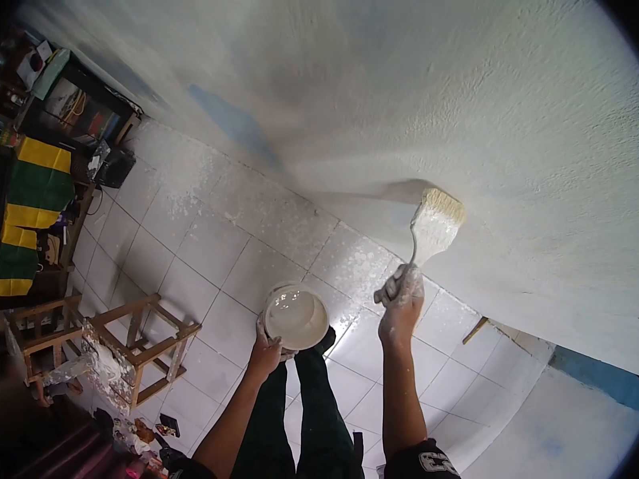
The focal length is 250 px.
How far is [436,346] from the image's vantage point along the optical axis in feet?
3.410

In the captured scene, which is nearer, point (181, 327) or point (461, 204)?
point (461, 204)

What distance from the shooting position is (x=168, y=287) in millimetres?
1048

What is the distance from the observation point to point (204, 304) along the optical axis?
1039 millimetres

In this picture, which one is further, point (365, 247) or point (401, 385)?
point (365, 247)

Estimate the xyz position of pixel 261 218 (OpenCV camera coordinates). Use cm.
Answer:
(-25.8, -9.4, 107.2)

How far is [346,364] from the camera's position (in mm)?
1039

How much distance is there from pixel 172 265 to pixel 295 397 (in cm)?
88.4

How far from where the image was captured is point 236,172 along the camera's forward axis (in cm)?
108.0

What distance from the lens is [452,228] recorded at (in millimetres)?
320

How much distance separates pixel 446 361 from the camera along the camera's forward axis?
103.2cm

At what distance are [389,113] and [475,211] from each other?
0.196m

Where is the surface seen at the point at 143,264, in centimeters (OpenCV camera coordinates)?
(-91.8, 12.5, 104.3)

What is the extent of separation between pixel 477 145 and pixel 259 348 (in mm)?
487

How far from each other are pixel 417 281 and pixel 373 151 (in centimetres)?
20.5

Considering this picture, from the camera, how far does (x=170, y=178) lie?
1065 millimetres

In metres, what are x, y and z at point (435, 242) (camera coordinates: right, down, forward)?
(0.168, 0.003, 0.327)

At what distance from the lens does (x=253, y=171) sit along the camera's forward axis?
1078 millimetres

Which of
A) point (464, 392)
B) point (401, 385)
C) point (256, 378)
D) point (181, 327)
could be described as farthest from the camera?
point (464, 392)

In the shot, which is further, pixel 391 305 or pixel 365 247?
pixel 365 247

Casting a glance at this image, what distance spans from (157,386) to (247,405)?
82.0 cm

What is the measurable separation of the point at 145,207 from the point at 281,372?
3.481 ft

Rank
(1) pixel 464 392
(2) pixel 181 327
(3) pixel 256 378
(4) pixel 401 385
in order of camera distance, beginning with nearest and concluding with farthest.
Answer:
(4) pixel 401 385 → (3) pixel 256 378 → (2) pixel 181 327 → (1) pixel 464 392
